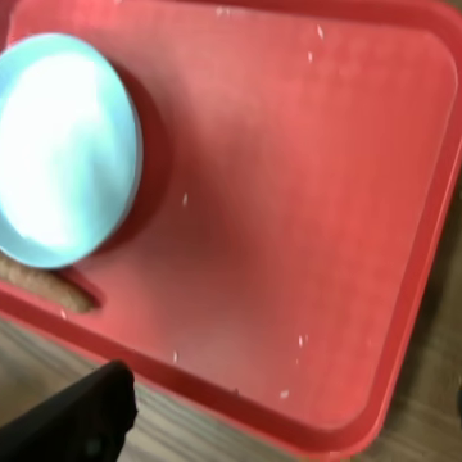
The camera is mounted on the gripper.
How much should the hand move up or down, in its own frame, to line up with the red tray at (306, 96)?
up by 3.6 cm

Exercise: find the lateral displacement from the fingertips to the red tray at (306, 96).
right by 0.6 cm

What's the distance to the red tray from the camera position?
approx. 28.3 cm

